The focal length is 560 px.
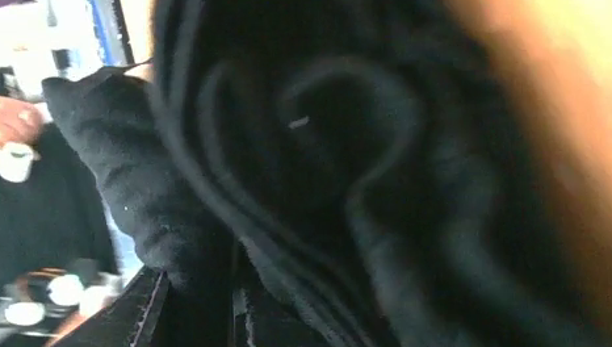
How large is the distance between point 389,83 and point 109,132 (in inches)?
2.60

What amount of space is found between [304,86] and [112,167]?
0.052 metres

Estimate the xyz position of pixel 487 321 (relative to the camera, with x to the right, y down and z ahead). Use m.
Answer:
(0.024, 0.020, 0.077)

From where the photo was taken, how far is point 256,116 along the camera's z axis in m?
0.100

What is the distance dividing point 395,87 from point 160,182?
56 millimetres

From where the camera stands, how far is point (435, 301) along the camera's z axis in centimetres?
8.1

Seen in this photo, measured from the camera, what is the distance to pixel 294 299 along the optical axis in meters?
0.101

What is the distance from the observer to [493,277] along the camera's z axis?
7.7cm

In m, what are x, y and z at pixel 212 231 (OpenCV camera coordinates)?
(-0.020, 0.012, 0.117)

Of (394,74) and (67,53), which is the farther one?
(67,53)

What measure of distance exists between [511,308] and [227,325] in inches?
1.73

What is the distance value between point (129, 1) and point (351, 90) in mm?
226

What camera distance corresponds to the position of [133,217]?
12.2 centimetres

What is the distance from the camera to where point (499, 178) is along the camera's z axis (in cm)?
7.9

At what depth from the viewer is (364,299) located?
0.092 meters

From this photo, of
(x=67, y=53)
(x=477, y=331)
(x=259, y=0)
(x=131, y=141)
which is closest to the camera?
(x=477, y=331)

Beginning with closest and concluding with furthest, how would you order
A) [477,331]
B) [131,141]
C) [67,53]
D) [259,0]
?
[477,331] < [259,0] < [131,141] < [67,53]

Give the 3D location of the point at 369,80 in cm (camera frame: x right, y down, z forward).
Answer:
(1.0, -1.4, 9.0)

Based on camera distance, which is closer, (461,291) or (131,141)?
(461,291)

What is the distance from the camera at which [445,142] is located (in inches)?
3.26

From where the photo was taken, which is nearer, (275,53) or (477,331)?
(477,331)

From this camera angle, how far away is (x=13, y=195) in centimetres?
83.2
